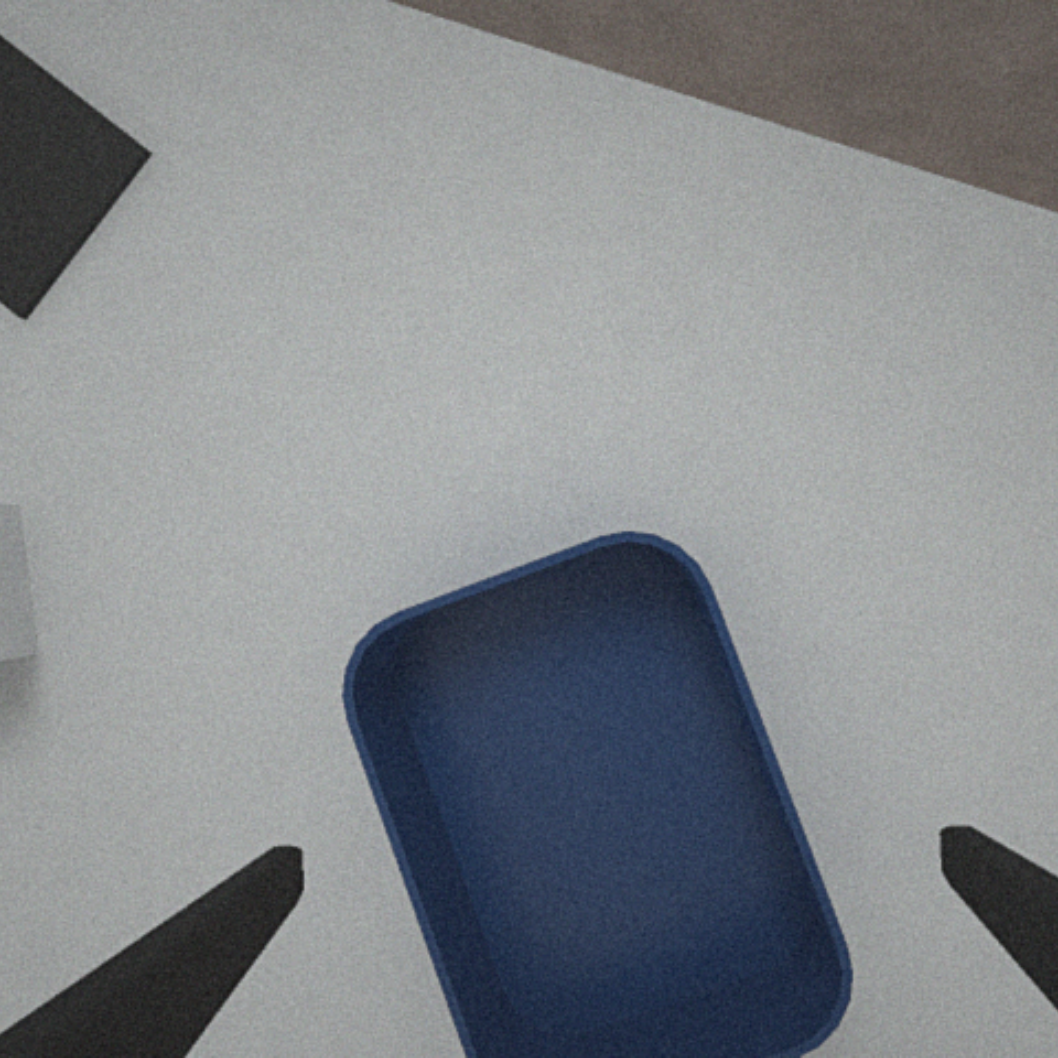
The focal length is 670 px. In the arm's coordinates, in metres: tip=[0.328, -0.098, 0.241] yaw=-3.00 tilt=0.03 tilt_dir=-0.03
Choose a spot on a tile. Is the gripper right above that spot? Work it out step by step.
Tile: pixel (9, 173)
Going straight down, the gripper lands at: (623, 675)
Gap right in the image ≈ -0.232 m
Gap up in the image ≈ 0.204 m
Image right, in the arm's axes = (cos(yaw), sin(yaw)) = (cos(-3.00), sin(-3.00)) = (-0.990, -0.141)
Image up, in the arm's axes = (-sin(yaw), cos(yaw)) = (0.141, -0.990)
Move = gap right × image right + gap up × image up = -0.232 × (-0.990, -0.141) + 0.204 × (0.141, -0.990) = (0.258, -0.169) m
Target = tip + move = (0.328, -0.098) + (0.258, -0.169) = (0.586, -0.267) m
Distance to move = √(0.258² + (-0.169)²) = 0.308 m
Lined up (within 0.02 m)? 0.308 ≥ 0.02, so no
